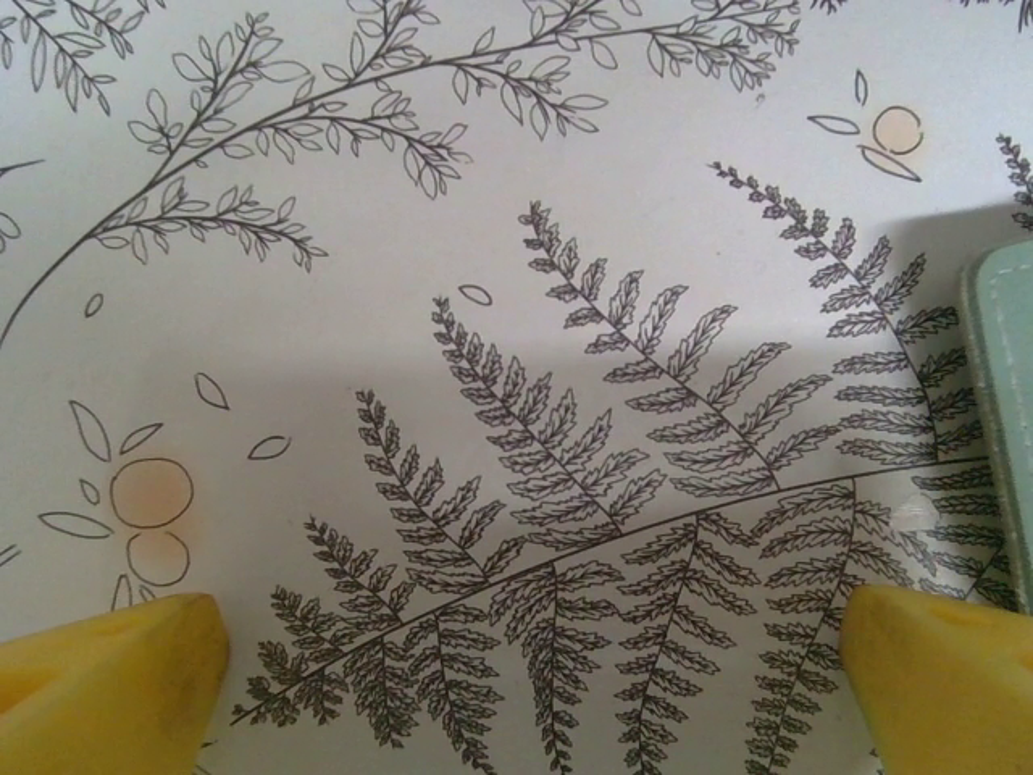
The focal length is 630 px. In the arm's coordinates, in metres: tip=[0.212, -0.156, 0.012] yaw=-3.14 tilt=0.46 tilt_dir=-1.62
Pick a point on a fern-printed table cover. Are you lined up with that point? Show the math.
Fern-printed table cover: pixel (504, 346)
Where the gripper would land: (533, 613)
Gap right in the image: about -0.004 m
Gap up in the image: about 0.041 m
Image right, in the arm's axes = (cos(yaw), sin(yaw)) = (cos(-3.14), sin(-3.14)) = (-1.000, -0.002)
Image up, in the arm's axes = (-sin(yaw), cos(yaw)) = (0.002, -1.000)
Move = gap right * image right + gap up * image up = -0.004 * (-1.000, -0.002) + 0.041 * (0.002, -1.000) = (0.004, -0.041) m
Goal = tip + move = (0.212, -0.156) + (0.004, -0.041) = (0.216, -0.197) m
Distance to move = sqrt(0.004^2 + (-0.041)^2) = 0.041 m
Lined up (within 0.02 m)? 0.041 >= 0.02, so no
